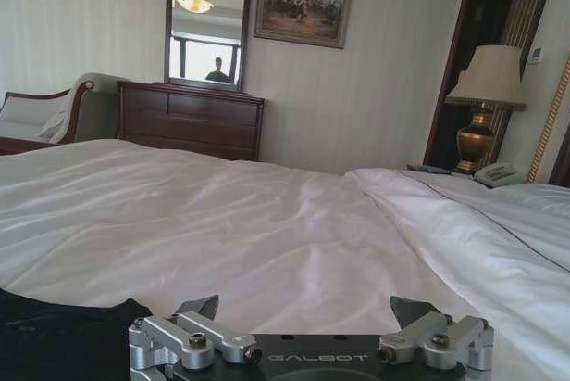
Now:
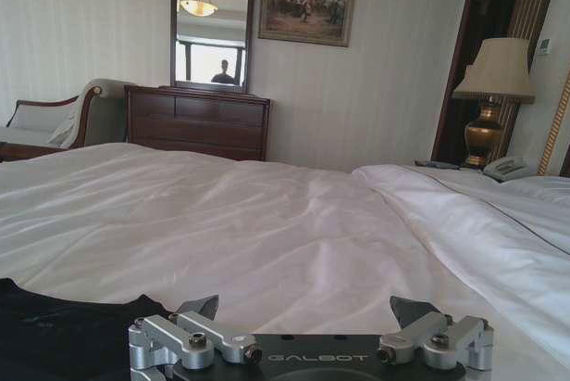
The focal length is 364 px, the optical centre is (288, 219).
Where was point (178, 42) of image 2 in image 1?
[172, 38]
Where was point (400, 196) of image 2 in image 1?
[392, 201]
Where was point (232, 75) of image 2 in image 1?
[227, 73]
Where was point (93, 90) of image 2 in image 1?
[85, 84]
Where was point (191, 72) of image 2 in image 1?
[185, 69]
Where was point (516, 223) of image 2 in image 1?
[506, 232]
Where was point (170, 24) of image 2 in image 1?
[165, 20]
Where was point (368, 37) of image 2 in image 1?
[364, 40]
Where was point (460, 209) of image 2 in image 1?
[451, 216]
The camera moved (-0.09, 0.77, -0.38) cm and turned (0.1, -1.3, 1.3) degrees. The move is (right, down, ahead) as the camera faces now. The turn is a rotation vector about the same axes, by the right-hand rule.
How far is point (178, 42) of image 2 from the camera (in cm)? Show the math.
Match in image 1: (172, 38)
Lens distortion: small
Without the rotation = (172, 38) rotated by (-0.1, 1.3, -1.3) degrees = (177, 43)
Shift in x = 177 − 178 = -1 px, too small to triangulate
Depth ≈ 314.2 cm
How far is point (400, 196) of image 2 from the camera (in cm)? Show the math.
Match in image 1: (392, 201)
Lens distortion: small
Without the rotation = (392, 201) rotated by (-0.1, 1.3, -1.3) degrees = (401, 199)
Shift in y = 199 − 196 = 3 px, too small to triangulate
Depth ≈ 110.2 cm
